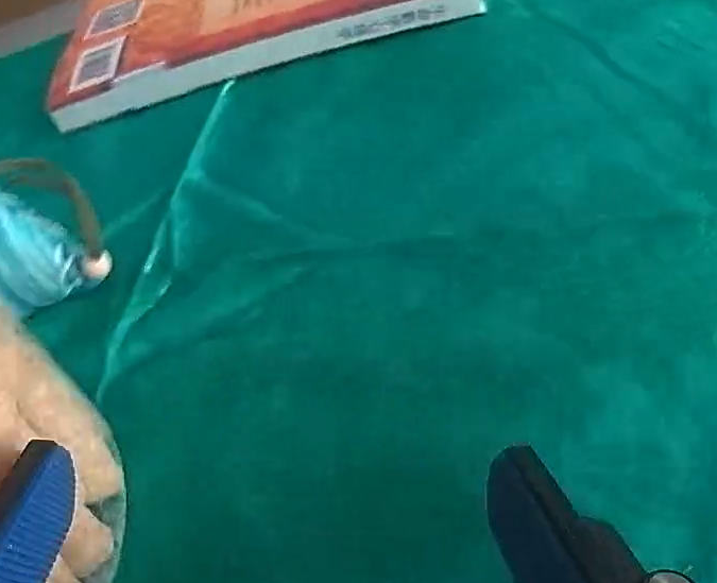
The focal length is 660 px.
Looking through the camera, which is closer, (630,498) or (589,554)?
(589,554)

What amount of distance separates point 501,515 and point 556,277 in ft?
0.240

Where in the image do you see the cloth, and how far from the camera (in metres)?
(710,267), 0.147 metres

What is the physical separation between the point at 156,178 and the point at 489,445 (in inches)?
6.40

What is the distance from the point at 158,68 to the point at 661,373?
0.767ft

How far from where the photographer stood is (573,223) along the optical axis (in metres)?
0.169

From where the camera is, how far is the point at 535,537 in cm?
8.9

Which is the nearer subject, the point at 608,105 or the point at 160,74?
the point at 608,105

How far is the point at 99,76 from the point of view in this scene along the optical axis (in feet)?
0.908

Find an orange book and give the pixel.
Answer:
(274, 1)

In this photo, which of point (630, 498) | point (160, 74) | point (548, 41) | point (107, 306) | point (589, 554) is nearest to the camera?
point (589, 554)

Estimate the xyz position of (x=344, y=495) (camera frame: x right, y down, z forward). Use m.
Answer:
(-0.002, 0.043, 0.134)

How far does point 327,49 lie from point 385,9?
0.030m

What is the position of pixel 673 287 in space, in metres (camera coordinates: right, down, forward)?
(0.077, -0.001, 0.146)

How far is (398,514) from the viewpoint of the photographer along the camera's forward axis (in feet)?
0.421

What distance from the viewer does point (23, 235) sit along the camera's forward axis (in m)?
0.193

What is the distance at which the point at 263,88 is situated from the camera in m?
0.261

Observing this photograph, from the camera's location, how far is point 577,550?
0.080m

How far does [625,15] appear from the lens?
0.762 feet
